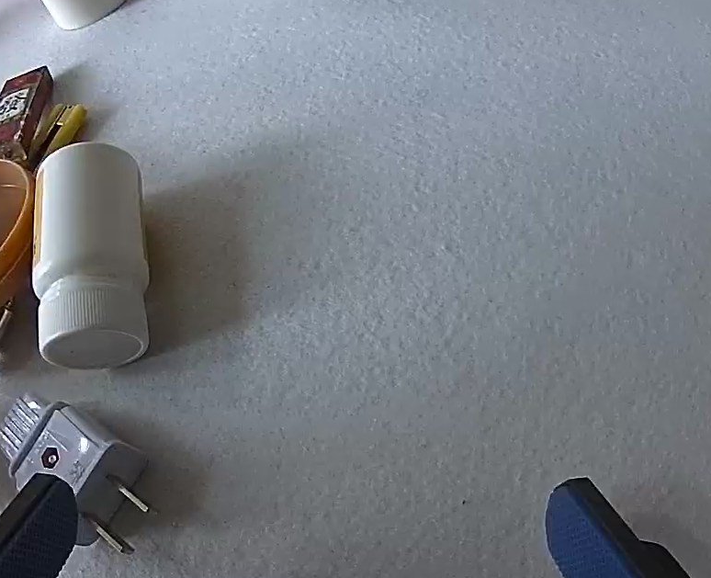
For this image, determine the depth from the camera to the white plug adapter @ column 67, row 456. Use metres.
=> 0.130
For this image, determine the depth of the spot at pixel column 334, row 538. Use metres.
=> 0.128
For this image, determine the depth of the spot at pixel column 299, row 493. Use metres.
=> 0.135
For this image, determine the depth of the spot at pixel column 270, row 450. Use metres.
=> 0.141
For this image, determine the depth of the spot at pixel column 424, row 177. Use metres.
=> 0.171
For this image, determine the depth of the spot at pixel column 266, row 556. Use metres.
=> 0.128
